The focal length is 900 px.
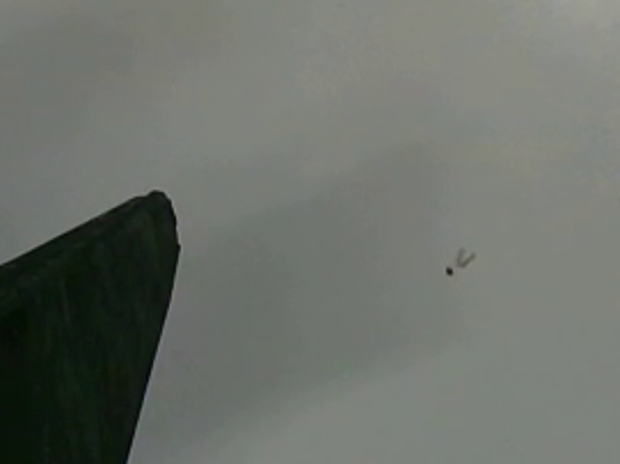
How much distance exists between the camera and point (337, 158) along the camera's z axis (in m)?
0.29

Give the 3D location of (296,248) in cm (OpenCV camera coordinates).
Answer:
(-0.4, 0.5, 30.1)

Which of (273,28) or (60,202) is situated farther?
(60,202)

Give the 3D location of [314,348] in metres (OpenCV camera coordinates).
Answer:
(0.003, 0.038, 0.309)

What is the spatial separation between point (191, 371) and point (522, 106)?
5.50 inches

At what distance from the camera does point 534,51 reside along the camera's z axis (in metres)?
0.28

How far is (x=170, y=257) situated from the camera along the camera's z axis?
159 mm

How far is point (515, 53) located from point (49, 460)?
204 mm

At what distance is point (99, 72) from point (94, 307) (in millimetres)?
177

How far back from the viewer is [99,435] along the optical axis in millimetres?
131

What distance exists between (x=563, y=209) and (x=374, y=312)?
0.07 m

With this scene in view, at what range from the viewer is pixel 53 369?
0.12m

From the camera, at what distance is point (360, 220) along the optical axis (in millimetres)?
296

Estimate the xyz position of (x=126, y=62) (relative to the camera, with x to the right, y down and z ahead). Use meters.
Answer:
(-0.056, -0.053, 0.288)

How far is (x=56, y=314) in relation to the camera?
0.12m

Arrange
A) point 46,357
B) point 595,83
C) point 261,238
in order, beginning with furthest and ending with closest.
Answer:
1. point 261,238
2. point 595,83
3. point 46,357

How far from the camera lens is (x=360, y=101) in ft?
0.94

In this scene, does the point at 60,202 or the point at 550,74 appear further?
the point at 60,202

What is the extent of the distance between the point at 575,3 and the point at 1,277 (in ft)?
0.69

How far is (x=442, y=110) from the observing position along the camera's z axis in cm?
28.4

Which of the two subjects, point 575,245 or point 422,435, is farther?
point 422,435

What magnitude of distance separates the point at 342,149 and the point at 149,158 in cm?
6.1

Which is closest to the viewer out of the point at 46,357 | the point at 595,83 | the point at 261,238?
the point at 46,357
